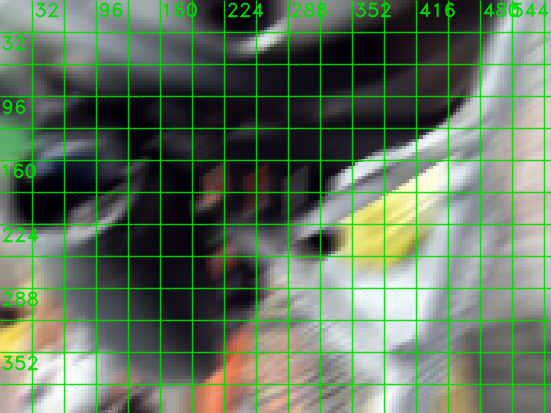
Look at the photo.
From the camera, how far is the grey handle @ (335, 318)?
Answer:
3.7 inches
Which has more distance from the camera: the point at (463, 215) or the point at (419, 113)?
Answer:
the point at (463, 215)
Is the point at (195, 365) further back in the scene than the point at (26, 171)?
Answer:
yes
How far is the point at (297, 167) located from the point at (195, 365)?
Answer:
2.5 inches
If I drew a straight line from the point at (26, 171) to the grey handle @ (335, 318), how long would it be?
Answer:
3.7 inches
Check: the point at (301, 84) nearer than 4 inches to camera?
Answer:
yes
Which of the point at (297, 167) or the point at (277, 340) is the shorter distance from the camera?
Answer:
the point at (297, 167)
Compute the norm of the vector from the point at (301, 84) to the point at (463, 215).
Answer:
5.3 inches
